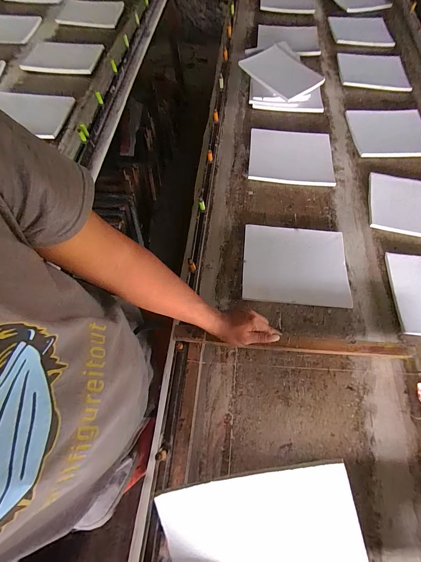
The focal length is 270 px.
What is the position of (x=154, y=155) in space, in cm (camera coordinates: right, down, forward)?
(-31.5, -75.9, 155.9)

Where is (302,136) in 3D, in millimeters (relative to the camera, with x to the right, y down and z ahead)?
(312, -486, 814)

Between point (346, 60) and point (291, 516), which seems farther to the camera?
point (346, 60)

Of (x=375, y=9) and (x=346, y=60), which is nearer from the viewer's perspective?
(x=346, y=60)

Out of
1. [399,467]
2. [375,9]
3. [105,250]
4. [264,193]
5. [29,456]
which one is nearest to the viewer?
[29,456]

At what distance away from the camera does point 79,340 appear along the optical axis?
0.35 metres

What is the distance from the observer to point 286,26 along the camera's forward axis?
1012 mm

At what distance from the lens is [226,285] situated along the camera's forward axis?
0.68 m

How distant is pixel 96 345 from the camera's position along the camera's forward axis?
37.9 centimetres

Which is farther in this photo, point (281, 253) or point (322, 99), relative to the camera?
point (322, 99)

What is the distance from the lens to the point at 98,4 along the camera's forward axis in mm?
1090

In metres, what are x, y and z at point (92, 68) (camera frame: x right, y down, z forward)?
(-0.425, -0.795, 0.963)

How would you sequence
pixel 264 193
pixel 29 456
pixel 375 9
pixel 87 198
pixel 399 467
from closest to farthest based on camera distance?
1. pixel 29 456
2. pixel 87 198
3. pixel 399 467
4. pixel 264 193
5. pixel 375 9

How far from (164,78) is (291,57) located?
101.8cm

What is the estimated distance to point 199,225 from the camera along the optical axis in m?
0.73

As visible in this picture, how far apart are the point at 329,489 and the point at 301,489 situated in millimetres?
39

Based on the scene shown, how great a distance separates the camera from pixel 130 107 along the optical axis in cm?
146.3

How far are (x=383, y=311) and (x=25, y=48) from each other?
1546mm

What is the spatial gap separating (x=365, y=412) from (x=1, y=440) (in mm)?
599

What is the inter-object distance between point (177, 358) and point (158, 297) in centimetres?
17.4

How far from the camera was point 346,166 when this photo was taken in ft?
2.52

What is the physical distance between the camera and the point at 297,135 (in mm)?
818

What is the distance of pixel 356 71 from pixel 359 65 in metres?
0.05
